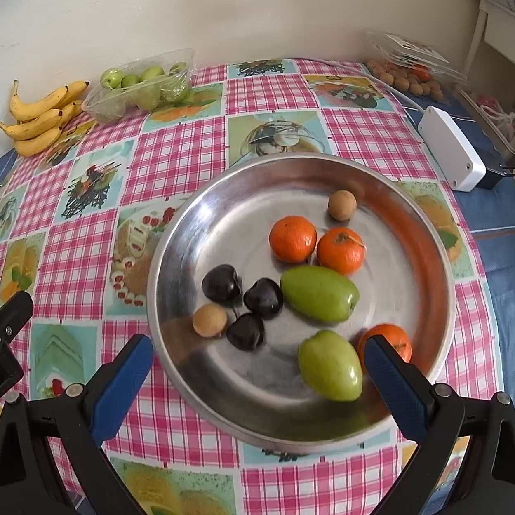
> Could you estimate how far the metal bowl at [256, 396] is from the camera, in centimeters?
16.5
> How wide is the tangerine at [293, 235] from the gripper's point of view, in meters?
0.036
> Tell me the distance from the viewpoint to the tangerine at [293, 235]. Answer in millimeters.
182
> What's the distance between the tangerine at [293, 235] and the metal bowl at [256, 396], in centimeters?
12.1
